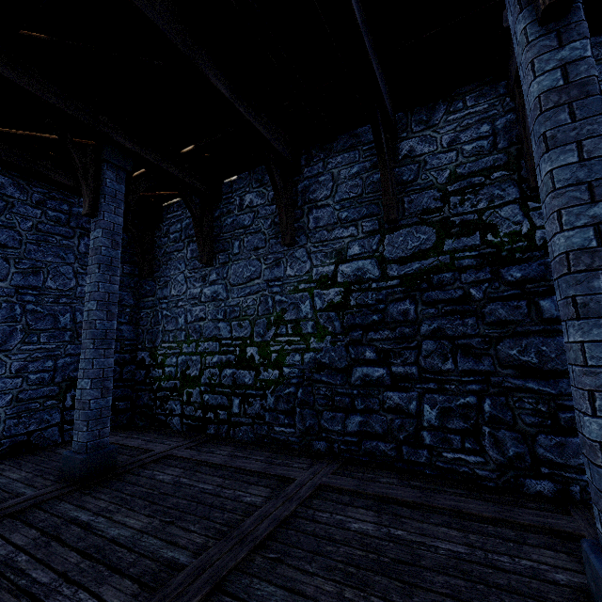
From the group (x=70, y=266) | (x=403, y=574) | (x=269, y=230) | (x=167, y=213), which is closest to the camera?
(x=403, y=574)

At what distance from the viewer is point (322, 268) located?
229 inches

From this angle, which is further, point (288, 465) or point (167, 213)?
point (167, 213)

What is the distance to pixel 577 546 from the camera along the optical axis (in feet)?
8.67

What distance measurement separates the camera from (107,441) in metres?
4.74

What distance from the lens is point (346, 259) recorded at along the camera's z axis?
5602mm

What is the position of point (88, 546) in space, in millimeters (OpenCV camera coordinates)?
(-2030, 2354, 2881)

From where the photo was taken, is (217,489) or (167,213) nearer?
(217,489)

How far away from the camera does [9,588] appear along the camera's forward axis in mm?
2393

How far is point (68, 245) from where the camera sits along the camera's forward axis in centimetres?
702

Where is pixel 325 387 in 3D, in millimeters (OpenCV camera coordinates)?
(452, 1559, 5453)

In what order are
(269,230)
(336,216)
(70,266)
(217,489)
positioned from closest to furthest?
1. (217,489)
2. (336,216)
3. (269,230)
4. (70,266)

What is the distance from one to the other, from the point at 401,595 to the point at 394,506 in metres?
1.28

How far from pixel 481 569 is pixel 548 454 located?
5.81 feet

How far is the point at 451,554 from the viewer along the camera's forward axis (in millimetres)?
2598

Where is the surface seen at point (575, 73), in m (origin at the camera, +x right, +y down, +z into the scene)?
(1.96, -1.62, 2.15)

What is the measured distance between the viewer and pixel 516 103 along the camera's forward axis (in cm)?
434

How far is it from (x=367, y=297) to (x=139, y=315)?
6.22 metres

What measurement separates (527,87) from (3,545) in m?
6.31

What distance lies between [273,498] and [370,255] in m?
3.99

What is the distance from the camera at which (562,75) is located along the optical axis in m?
2.18

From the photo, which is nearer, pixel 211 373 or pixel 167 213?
pixel 211 373

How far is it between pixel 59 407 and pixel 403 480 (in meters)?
7.07
